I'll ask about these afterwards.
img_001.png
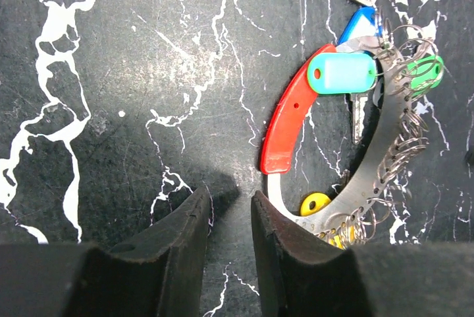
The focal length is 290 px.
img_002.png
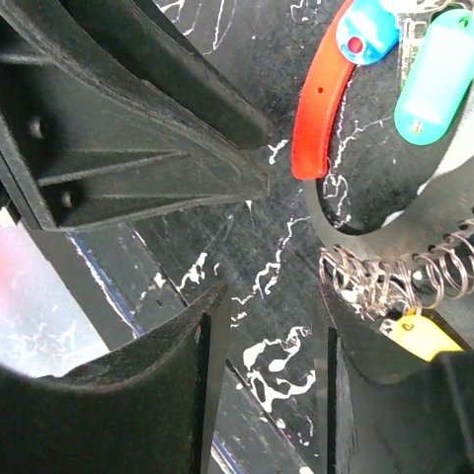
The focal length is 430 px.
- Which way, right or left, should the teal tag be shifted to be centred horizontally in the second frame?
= left
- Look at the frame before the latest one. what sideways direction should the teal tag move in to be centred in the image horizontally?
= left
